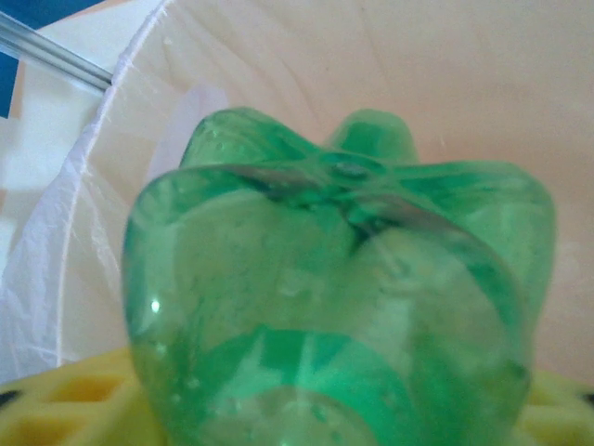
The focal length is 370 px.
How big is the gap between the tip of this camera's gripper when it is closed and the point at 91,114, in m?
0.753

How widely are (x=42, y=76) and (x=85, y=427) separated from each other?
74.0 centimetres

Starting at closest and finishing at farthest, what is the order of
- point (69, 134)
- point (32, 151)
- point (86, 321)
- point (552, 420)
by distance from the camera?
point (552, 420) < point (86, 321) < point (32, 151) < point (69, 134)

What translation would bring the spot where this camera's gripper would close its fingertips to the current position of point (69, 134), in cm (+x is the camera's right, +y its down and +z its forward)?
(-41.2, -19.5, 56.3)

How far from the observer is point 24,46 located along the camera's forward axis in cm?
57.6

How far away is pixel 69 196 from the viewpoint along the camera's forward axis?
14.0cm

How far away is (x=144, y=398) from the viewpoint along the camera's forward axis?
0.069 m

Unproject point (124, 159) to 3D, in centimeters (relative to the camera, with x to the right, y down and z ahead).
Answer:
(-7.0, -2.6, 14.8)

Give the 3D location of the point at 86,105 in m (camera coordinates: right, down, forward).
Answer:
(-0.392, -0.221, 0.681)

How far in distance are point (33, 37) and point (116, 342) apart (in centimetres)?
65.0

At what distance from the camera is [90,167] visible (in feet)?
0.467

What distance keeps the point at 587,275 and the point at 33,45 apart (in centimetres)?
79.0

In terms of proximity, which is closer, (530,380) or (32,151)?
(530,380)

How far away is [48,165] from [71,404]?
703mm

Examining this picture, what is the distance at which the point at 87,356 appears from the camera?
137mm

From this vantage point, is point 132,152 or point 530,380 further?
point 132,152

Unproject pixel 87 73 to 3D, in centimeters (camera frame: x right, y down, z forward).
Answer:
(-37.9, -27.2, 66.0)

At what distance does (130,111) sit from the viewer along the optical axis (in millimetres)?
143

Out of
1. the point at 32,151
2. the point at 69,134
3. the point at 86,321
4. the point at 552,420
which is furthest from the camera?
the point at 69,134

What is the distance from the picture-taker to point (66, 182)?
0.457ft

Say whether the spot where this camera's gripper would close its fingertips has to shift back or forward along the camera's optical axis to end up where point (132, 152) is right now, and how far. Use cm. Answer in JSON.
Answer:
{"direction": "forward", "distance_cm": 5.5}

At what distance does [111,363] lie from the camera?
0.243 feet

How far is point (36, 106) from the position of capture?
0.608 metres

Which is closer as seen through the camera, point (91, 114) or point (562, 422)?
point (562, 422)

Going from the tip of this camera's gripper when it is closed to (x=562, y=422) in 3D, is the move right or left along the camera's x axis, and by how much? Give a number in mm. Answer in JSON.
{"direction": "right", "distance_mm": 42}

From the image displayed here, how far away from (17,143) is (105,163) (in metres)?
0.590

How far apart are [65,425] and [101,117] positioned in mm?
117
